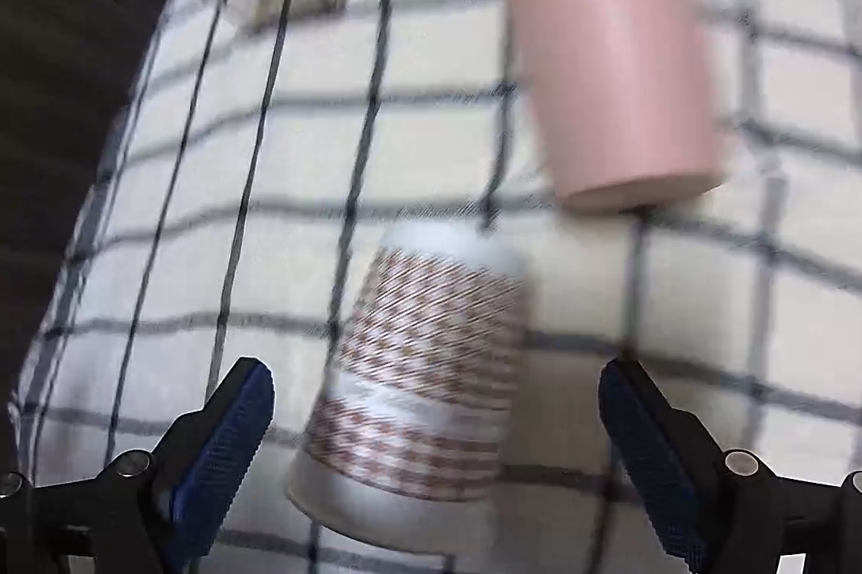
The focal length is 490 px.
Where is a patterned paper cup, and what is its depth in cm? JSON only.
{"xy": [419, 387], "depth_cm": 13.7}
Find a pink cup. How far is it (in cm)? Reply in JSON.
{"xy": [611, 37], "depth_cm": 12.9}
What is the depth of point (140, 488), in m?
0.064
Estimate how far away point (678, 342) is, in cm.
16.5
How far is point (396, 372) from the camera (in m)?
0.138
